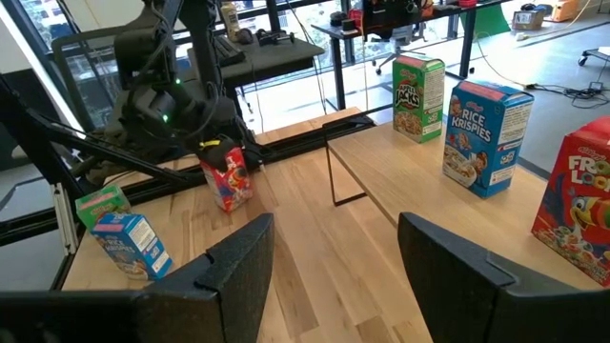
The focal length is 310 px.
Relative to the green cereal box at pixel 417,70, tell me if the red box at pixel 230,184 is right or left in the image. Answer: left
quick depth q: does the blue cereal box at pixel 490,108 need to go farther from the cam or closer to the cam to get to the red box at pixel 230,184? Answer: farther
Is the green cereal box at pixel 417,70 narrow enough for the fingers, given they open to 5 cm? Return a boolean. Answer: false
